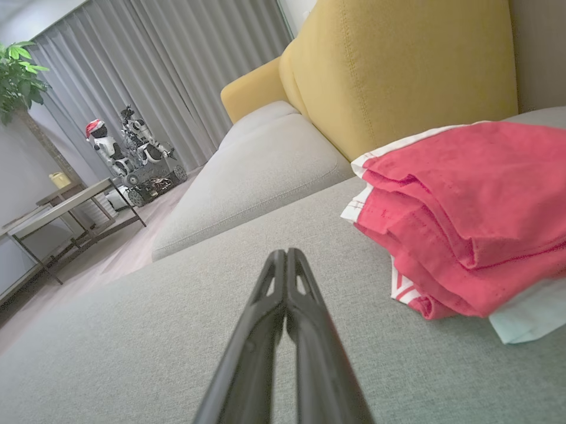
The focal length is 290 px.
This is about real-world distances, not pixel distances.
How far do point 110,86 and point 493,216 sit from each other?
425.7 cm

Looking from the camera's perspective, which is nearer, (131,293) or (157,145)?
(131,293)

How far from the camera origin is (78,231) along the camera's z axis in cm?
275.5

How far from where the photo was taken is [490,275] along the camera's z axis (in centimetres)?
15.5

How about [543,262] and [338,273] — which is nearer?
[543,262]

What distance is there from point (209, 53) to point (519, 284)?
12.899 feet

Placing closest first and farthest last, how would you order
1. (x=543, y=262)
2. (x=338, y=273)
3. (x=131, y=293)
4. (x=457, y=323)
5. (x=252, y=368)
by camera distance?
(x=252, y=368) < (x=543, y=262) < (x=457, y=323) < (x=338, y=273) < (x=131, y=293)

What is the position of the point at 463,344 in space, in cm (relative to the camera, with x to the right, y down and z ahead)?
(11.0, 8.0, 16.8)

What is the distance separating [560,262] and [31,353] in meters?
0.622

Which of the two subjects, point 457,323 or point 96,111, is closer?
point 457,323

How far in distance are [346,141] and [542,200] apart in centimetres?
56.5

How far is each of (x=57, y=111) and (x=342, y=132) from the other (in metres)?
4.199

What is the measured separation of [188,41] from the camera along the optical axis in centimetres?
341.3

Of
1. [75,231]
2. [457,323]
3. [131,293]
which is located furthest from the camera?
[75,231]

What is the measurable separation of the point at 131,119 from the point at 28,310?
2231 mm

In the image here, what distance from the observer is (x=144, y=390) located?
241mm

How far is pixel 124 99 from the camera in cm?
358.1

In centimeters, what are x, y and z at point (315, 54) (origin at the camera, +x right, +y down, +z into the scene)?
(7.5, -36.6, 70.3)

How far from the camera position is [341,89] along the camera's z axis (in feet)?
1.921

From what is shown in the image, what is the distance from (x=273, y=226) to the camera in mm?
413

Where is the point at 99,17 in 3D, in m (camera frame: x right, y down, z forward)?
(-2.004, -2.135, 3.261)

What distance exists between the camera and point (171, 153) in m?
3.456

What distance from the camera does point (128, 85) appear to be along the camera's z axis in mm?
3529
